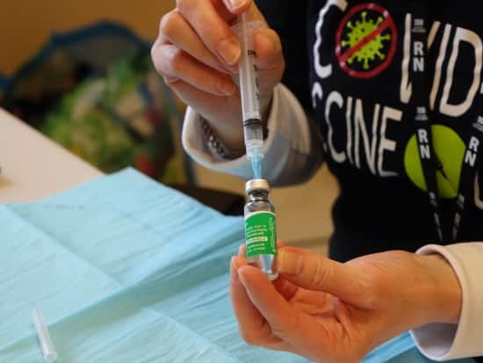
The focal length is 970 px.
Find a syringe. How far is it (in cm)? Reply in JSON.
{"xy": [250, 91], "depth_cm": 60.5}
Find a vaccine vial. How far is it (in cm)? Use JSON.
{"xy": [260, 228], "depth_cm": 50.4}
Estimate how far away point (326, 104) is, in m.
0.709
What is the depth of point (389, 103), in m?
0.671
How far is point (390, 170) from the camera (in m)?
0.687
